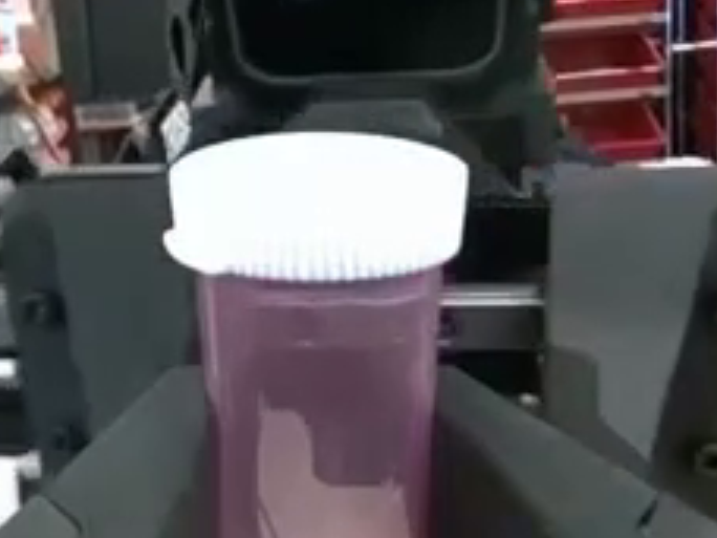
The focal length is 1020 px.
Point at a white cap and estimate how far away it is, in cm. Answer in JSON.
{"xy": [300, 206], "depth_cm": 8.5}
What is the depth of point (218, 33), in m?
0.17
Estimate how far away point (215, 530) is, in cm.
9.2
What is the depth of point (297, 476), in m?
0.09
